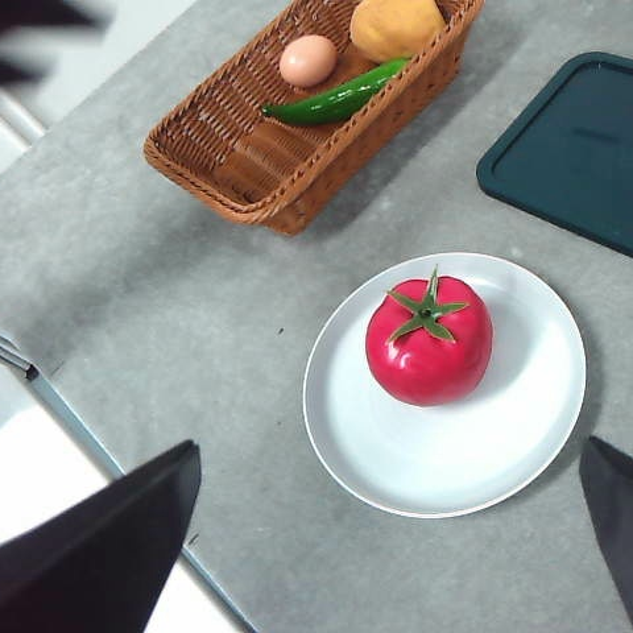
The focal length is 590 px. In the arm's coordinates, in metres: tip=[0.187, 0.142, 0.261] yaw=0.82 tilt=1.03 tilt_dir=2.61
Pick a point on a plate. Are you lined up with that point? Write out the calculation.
Plate: at (485, 447)
Where the gripper would land if it went straight down: (544, 629)
Offset right in the image ≈ -0.019 m
Offset up in the image ≈ 0.098 m
Image right, in the arm's axes = (cos(yaw), sin(yaw)) = (cos(0.82), sin(0.82)) = (0.682, 0.731)
Image up, in the arm's axes = (-sin(yaw), cos(yaw)) = (-0.731, 0.682)
Move = offset right · image right + offset up · image up = -0.019 · (0.682, 0.731) + 0.098 · (-0.731, 0.682) = (-0.085, 0.053) m
Goal = tip + move = (0.187, 0.142) + (-0.085, 0.053) = (0.102, 0.195) m
Distance to move = √((-0.085)² + 0.053²) = 0.100 m
Lined up (within 0.02 m)? 0.100 ≥ 0.02, so no
